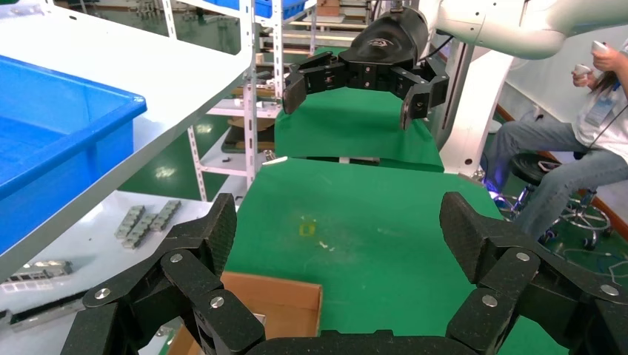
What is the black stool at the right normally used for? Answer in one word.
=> Sitting
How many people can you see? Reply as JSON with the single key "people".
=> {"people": 1}
depth of the seated person located at <585, 140>
(in meters)
=> The image puts the seated person located at <585, 140> at a depth of 1.68 m.
Report the depth value at the point at <475, 101>. (in meters)
=> Seen from the camera, the point at <475, 101> lies at a depth of 1.75 m.
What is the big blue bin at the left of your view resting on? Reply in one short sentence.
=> The big blue bin is resting on a white shelf.
Is the point at <599, 144> at less than 4 m from the camera?
=> Yes
